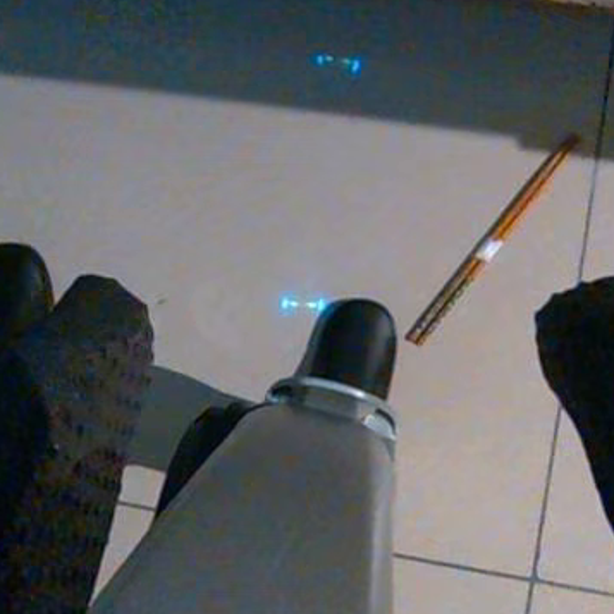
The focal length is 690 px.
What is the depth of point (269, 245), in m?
0.623
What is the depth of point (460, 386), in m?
0.593
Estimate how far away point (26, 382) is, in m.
0.069
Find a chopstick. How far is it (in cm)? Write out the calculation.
Position in the image: (496, 241)
Endpoints: (412, 343), (575, 134)
Size in pixels = √((575 − 412)² + (343 − 134)²) = 265 px
True size ≈ 22.9 cm
Depth = focal length × true size ÷ size in pixels = 690 × 22.9 ÷ 265 = 59.6 cm
